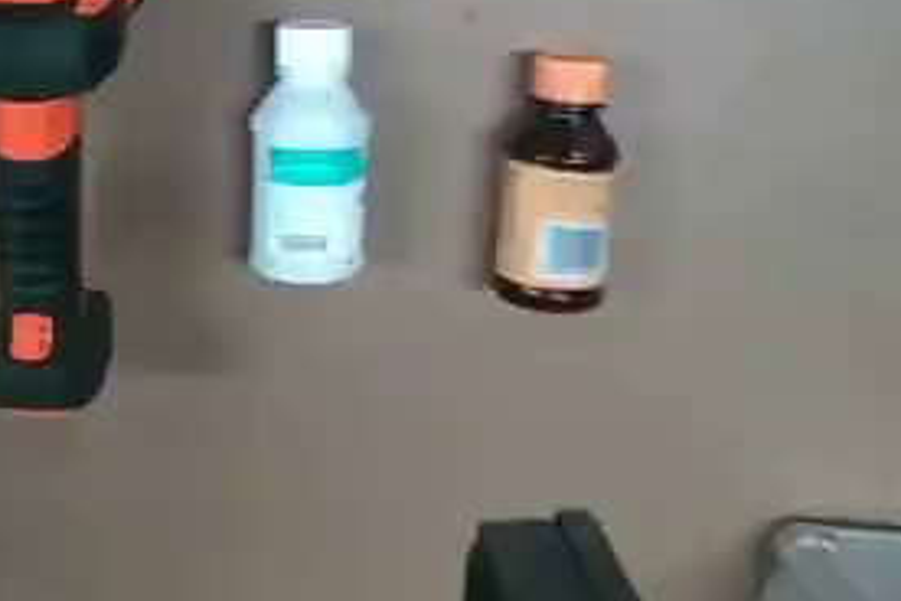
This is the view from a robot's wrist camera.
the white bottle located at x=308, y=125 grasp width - 43mm
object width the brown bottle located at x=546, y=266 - 41mm
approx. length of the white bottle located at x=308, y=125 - 100mm
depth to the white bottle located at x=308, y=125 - 480mm
